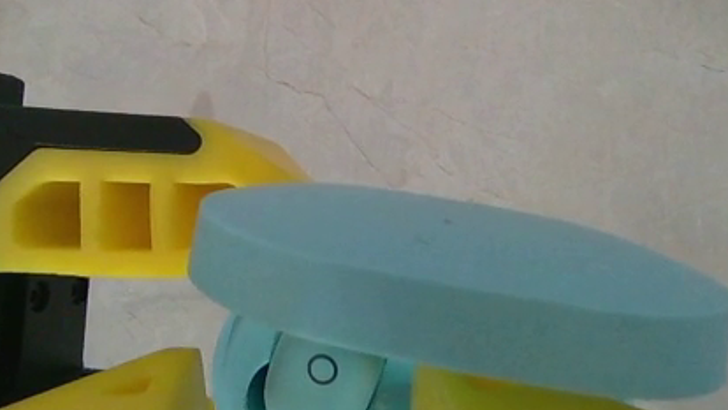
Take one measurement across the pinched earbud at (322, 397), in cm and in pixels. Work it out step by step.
Real size ≈ 1.4 cm
Edge pixels: (266, 384), (367, 408)
Apparent size = sqrt((367 - 266)^2 + (408 - 384)^2) = 104 px
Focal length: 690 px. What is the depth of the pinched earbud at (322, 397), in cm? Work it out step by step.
Distance from the camera = focal length * real size / apparent size = 690 * 1.4 / 104 = 9.3 cm
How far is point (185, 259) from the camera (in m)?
0.106
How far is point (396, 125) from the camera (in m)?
0.333
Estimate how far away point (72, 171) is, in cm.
10.5
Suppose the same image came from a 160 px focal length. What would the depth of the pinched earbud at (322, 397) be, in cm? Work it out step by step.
Distance from the camera = focal length * real size / apparent size = 160 * 1.4 / 104 = 2.2 cm
